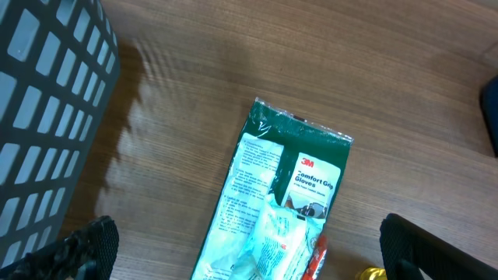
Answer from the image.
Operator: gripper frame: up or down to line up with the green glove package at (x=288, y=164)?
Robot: Move down.
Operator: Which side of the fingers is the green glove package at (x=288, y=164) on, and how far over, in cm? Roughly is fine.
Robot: That's 5cm to the right.
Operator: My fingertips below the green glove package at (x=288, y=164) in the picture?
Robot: Yes.
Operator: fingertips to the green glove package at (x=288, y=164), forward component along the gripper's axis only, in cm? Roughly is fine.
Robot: 19cm.
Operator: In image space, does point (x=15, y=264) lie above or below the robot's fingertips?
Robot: In the image, point (x=15, y=264) is below the robot's fingertips.
